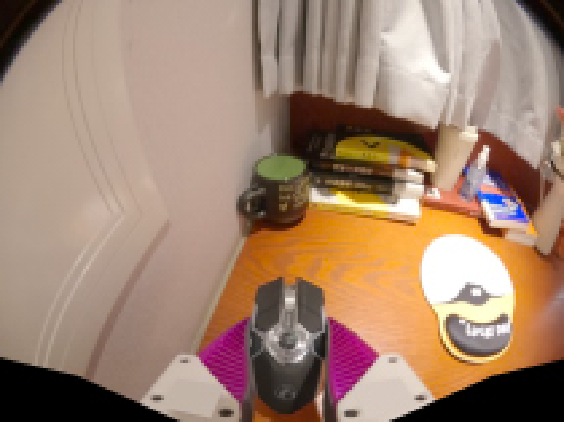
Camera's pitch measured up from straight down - 48°
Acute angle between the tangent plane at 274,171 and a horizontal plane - 1°
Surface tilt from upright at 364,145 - 87°
